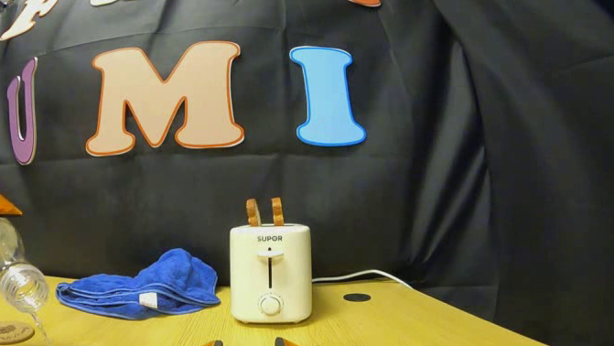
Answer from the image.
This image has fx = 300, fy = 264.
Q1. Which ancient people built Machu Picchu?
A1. The Inca built Machu Picchu.

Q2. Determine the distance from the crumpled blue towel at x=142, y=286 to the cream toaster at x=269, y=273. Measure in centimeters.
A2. 26.7 cm.

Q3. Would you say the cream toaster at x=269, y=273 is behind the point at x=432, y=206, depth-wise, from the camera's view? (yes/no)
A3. No.

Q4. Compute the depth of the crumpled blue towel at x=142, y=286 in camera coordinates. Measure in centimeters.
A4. 45.3 cm.

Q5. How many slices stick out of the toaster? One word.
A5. Two

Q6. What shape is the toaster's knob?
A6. The knob is round.

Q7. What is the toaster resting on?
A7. It is resting on a yellowish tabletop.

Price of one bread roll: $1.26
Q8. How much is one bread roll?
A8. It costs $1.26.

